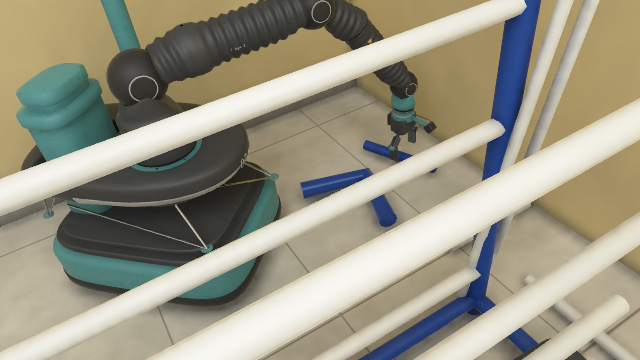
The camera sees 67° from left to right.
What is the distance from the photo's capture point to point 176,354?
11.11 inches

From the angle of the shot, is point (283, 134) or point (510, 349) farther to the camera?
point (283, 134)

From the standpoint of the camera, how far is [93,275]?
3.879ft

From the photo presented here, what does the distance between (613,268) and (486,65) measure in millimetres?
588

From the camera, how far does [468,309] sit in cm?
106.0

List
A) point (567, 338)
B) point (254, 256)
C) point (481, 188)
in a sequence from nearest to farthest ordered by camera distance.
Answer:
1. point (481, 188)
2. point (254, 256)
3. point (567, 338)

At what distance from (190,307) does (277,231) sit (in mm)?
659

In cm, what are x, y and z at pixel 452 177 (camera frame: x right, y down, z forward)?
(39.8, -0.8, 146.2)

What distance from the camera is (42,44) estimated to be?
132.0 centimetres

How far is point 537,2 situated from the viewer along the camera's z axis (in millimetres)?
650

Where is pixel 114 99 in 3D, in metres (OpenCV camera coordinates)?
(-0.631, -0.247, 1.496)

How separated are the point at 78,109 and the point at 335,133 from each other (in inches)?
33.65

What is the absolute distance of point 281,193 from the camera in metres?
1.485

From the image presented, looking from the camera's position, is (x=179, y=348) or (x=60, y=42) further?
(x=60, y=42)

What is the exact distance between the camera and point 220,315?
3.818 ft

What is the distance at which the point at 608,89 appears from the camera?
101.4cm

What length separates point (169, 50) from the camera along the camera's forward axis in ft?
3.235

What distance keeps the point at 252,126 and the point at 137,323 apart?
841 mm

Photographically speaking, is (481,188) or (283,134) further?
(283,134)

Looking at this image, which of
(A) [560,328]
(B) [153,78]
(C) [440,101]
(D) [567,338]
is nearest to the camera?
(D) [567,338]

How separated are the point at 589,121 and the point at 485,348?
791mm

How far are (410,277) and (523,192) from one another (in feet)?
2.824

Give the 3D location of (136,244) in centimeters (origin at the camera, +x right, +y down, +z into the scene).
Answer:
(-42.2, 14.8, 112.1)
